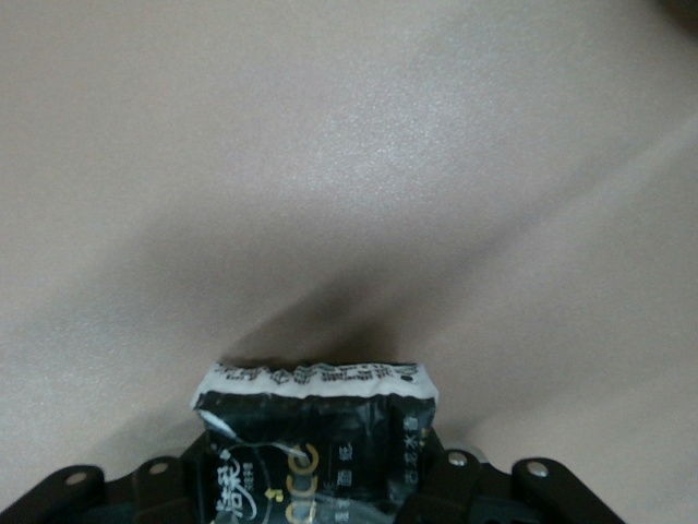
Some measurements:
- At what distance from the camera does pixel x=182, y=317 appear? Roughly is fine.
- 143 millimeters
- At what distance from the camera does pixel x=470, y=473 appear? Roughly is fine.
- 104 millimeters
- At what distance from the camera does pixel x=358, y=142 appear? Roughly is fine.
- 138 millimeters
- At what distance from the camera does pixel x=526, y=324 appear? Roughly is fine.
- 145 millimeters
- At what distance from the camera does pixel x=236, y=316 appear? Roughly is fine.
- 143 millimeters
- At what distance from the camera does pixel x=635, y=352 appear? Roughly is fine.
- 147 millimeters
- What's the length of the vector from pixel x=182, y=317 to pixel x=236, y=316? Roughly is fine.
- 18 millimeters
